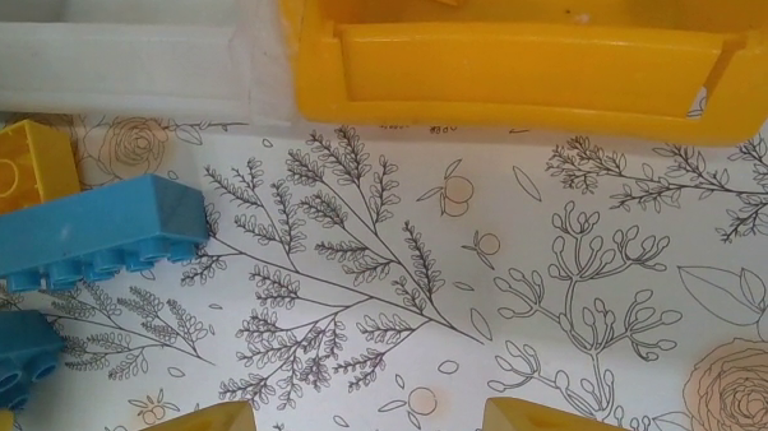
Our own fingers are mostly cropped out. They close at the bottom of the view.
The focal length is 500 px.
Please say whether the yellow lego at <3, 184> lies to the right of the robot's hand.
=> no
For the gripper to line up with the yellow lego at <3, 184>, what vertical move in the gripper's frame is needed?
=> Shift 16 mm up to line up.
Advance the TCP 40 mm along its approach direction: would it remain short of the yellow lego at <3, 184>?
=> yes
